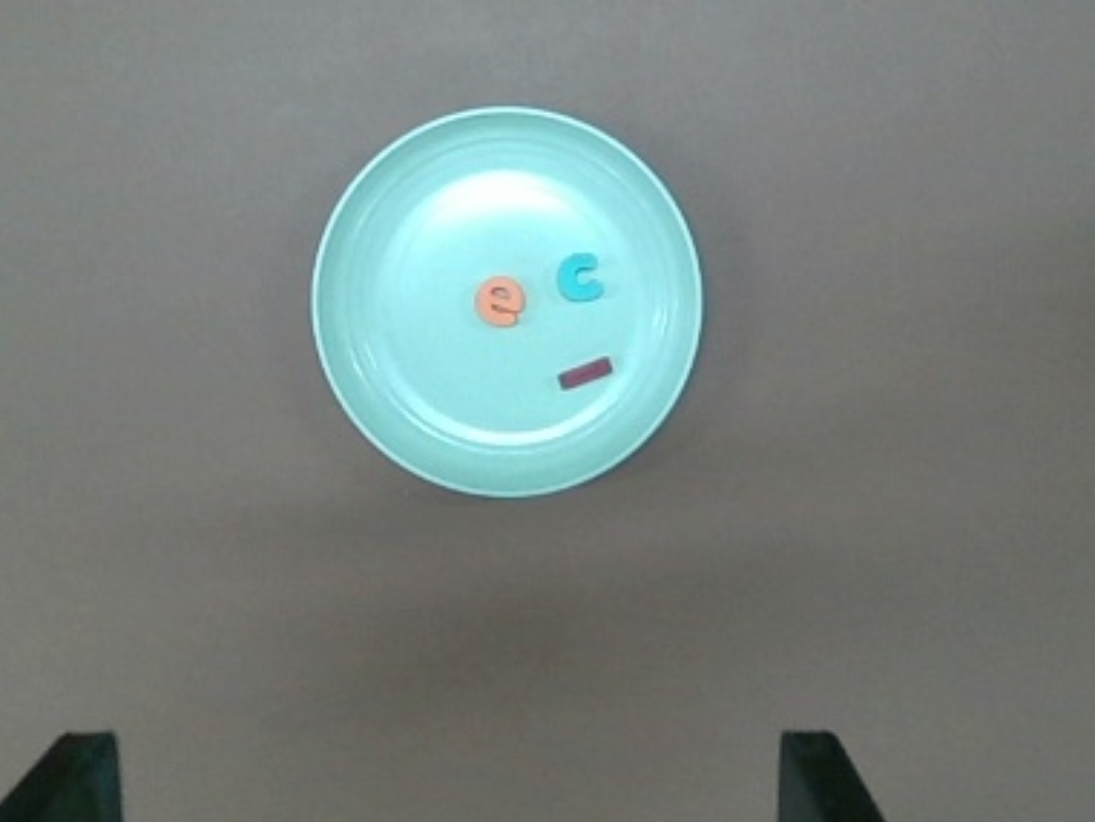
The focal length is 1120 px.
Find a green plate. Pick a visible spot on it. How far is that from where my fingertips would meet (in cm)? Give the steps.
Where the fingertips would meet: at (453, 755), depth ≈ 16.4 cm
Green plate: at (372, 349), depth ≈ 57.8 cm
Forward = object depth - fingertip depth = 57.8 - 16.4 = 41.4 cm
Right of the fingertips ≈ -6.8 cm
Down from the fingertips ≈ -5.5 cm
Distance = sqrt(forward^2 + right^2 + down^2) = sqrt(41.4^2 + (-6.8)^2 + (-5.5)^2) = 42.3 cm
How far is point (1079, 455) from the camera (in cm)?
59.4
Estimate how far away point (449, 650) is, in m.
0.604
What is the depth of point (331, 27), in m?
0.572
